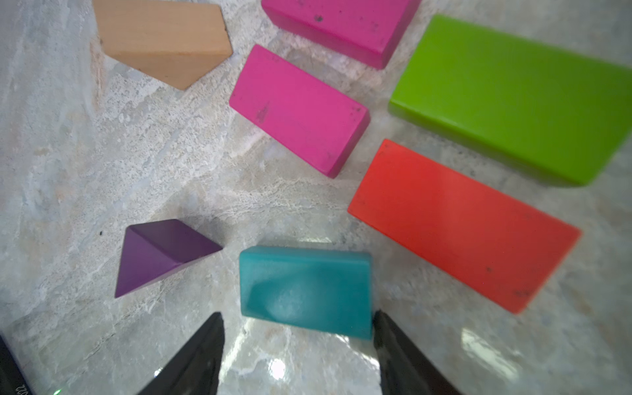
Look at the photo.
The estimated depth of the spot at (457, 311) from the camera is 9 cm.
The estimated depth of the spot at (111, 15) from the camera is 10 cm.
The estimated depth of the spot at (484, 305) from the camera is 8 cm.
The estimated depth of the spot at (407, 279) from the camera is 9 cm.
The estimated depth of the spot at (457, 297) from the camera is 9 cm.
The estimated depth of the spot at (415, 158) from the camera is 8 cm.
